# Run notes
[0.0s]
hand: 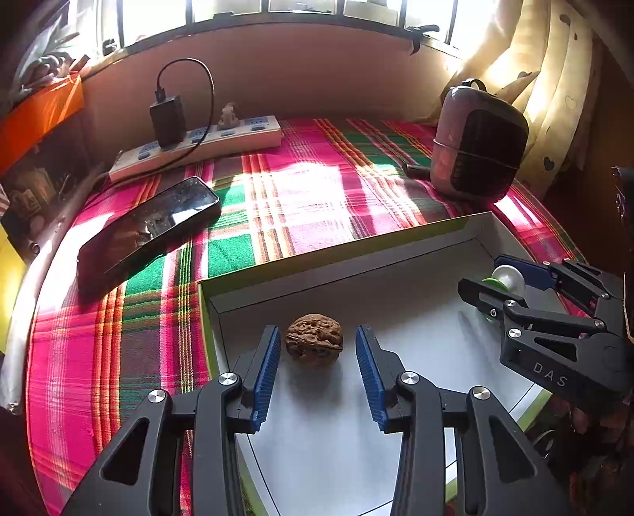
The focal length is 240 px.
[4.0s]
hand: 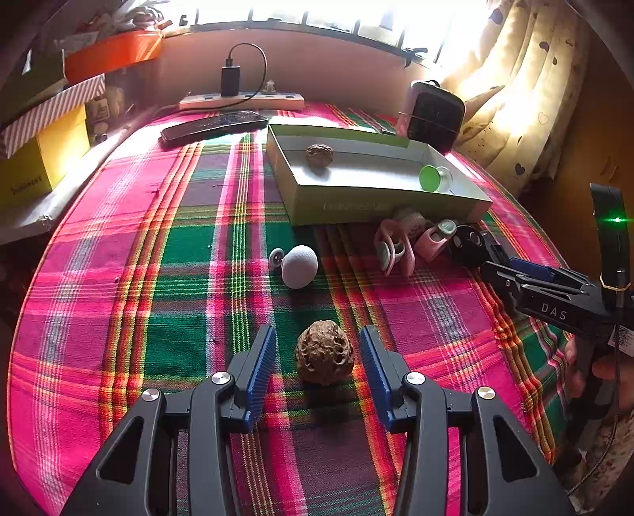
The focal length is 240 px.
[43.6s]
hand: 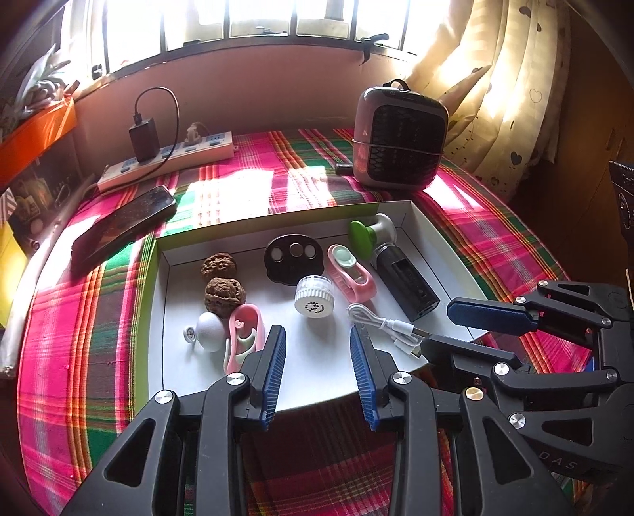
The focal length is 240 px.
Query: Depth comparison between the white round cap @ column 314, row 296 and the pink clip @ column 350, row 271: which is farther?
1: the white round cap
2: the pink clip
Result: 2
